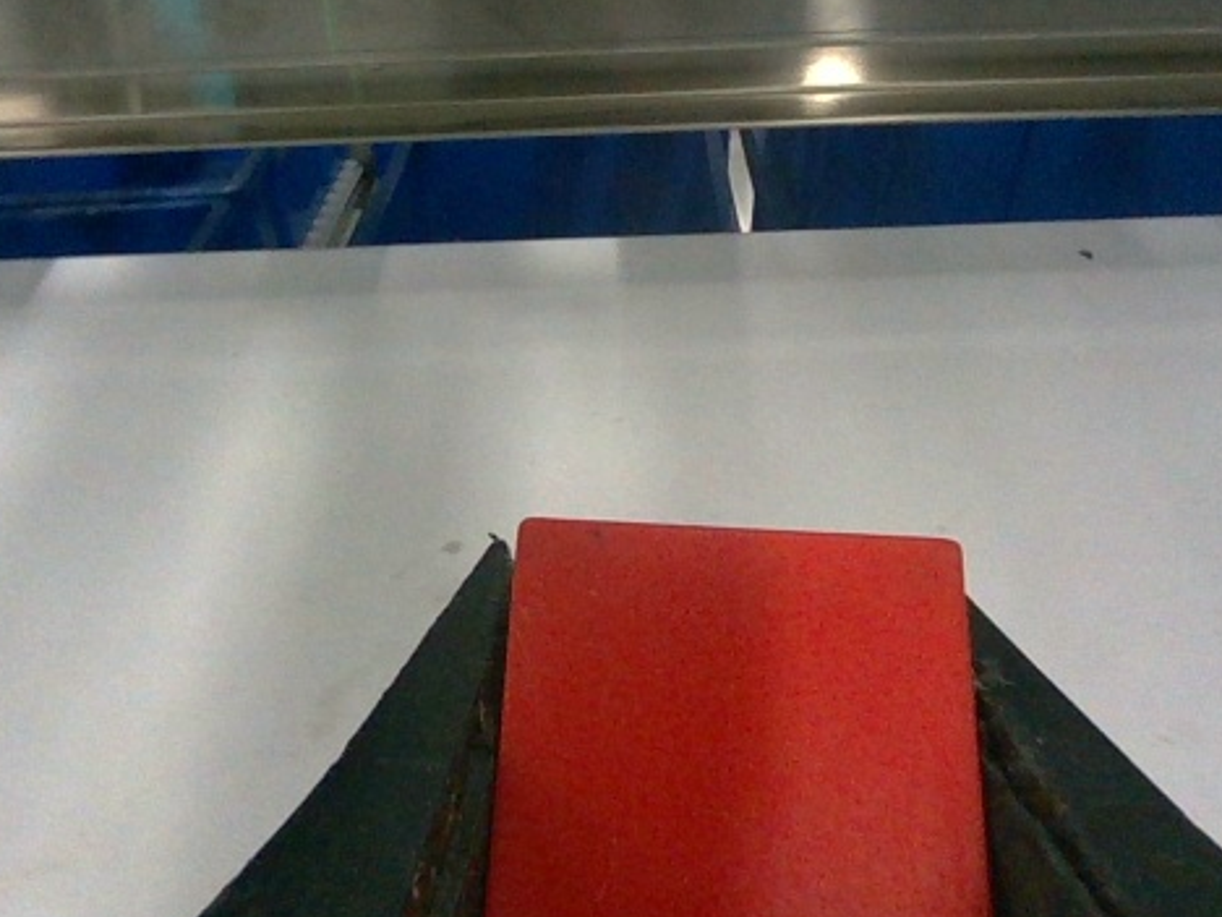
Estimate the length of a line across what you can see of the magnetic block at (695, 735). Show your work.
Real span ≈ 3.5 cm
Edges: (502, 735), (977, 735)
Span in pixels = 977 − 502 = 475 px
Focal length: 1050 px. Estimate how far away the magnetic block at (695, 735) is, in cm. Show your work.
Distance = focal length × real span ÷ span in pixels = 1050 × 3.5 ÷ 475 = 7.7 cm
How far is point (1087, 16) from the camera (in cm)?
38.1
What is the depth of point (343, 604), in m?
0.350
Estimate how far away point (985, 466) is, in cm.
38.6
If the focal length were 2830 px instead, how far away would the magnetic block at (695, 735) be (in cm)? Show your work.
Distance = focal length × real span ÷ span in pixels = 2830 × 3.5 ÷ 475 = 20.9 cm
